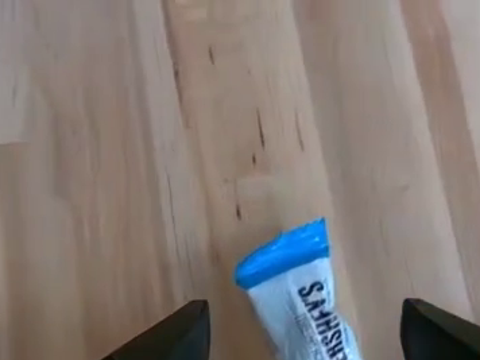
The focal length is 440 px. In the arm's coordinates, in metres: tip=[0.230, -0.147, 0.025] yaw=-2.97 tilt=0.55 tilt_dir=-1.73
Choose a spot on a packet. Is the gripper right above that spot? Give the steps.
Packet: pixel (283, 274)
Spot straight below the gripper: (294, 317)
Offset right in the picture ≈ -0.003 m
Offset up in the picture ≈ 0.013 m
Picture right, in the arm's axes = (cos(yaw), sin(yaw)) = (cos(-2.97), sin(-2.97)) = (-0.985, -0.171)
Picture up, in the arm's axes = (-sin(yaw), cos(yaw)) = (0.171, -0.985)
Move = offset right * picture right + offset up * picture up = -0.003 * (-0.985, -0.171) + 0.013 * (0.171, -0.985) = (0.005, -0.012) m
Goal = tip + move = (0.230, -0.147) + (0.005, -0.012) = (0.235, -0.159) m
Distance to move = sqrt(0.005^2 + (-0.012)^2) = 0.013 m
Lined up (within 0.02 m)? 0.013 < 0.02, so yes
